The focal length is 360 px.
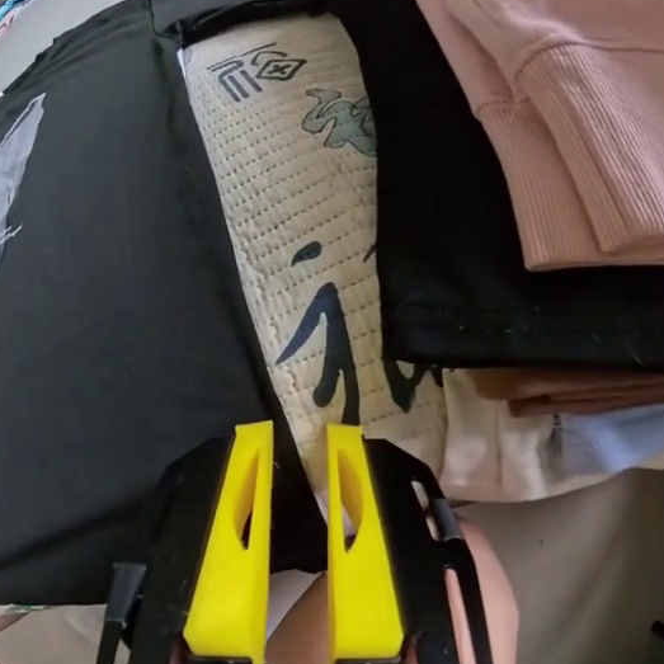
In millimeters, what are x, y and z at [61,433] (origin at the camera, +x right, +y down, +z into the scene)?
(-155, 49, 161)

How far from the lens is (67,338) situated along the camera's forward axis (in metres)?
0.18

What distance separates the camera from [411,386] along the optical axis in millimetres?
170

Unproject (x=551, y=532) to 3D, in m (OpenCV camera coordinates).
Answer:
(0.436, 0.346, 0.539)

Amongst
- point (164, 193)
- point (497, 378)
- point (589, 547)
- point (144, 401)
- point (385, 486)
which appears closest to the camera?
point (385, 486)

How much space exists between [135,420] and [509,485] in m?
0.19

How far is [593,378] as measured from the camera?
116 mm

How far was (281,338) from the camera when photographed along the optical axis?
18.2 centimetres

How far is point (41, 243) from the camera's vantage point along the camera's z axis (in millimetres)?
206

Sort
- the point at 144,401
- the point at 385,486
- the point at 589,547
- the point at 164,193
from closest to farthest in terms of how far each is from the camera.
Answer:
the point at 385,486, the point at 144,401, the point at 164,193, the point at 589,547

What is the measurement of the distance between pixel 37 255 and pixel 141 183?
0.302 ft

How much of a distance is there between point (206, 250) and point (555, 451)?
20.4 centimetres

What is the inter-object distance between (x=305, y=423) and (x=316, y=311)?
57 mm

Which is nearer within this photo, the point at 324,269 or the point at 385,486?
the point at 385,486

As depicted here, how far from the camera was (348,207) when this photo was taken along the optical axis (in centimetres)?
19.6

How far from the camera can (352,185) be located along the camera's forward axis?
0.20m

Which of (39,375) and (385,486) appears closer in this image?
(385,486)

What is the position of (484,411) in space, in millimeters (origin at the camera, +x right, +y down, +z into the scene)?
(71, 33, 155)

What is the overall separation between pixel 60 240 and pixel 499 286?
260mm

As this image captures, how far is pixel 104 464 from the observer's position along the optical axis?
6.11 inches

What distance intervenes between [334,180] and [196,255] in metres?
0.09

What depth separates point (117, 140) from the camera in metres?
0.23

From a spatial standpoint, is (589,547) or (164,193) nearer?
(164,193)
